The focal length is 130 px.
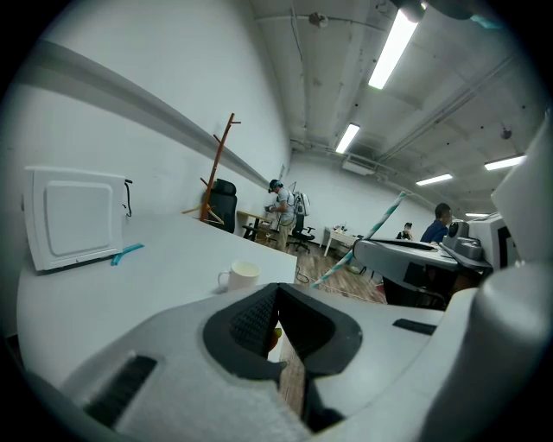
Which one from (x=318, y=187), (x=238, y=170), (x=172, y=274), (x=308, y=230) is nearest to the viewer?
(x=172, y=274)

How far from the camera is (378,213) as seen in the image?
3.781 meters

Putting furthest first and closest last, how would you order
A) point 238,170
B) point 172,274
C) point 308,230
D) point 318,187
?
point 318,187, point 308,230, point 238,170, point 172,274

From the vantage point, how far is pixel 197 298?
0.915ft

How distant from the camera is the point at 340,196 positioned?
13.428 feet

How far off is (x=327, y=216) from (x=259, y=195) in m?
2.460

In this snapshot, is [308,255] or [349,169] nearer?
[308,255]

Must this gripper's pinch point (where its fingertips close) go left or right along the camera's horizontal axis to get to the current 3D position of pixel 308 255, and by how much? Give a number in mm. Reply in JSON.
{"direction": "right", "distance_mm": 806}

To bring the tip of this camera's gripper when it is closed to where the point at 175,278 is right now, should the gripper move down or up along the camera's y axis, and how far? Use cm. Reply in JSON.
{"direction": "down", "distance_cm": 12.0}

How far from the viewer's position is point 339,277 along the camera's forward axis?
7.467 feet

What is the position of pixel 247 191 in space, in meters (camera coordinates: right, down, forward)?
(-0.535, -0.542, 2.372)

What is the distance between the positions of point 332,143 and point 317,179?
4.209ft

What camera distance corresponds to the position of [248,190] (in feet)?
7.806

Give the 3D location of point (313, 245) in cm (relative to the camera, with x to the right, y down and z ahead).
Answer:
(120.5, 83.2, 411.8)

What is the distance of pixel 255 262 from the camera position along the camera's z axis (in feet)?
1.889

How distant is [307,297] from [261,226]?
3520 mm

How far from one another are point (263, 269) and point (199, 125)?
3.746ft

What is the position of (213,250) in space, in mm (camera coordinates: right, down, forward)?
(-288, 142, 562)

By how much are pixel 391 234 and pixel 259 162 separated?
480.8 centimetres

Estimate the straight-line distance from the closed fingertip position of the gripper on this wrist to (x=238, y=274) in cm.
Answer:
23.7

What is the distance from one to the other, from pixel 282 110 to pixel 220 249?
302.2 centimetres

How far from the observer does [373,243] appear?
0.106 metres

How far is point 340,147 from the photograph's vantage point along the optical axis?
2.733 meters

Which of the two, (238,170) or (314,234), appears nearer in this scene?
(238,170)

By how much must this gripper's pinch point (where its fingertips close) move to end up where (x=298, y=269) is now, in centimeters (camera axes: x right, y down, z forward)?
(39.4, 84.3, 213.7)

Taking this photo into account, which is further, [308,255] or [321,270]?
[308,255]

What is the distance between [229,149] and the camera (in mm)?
1299
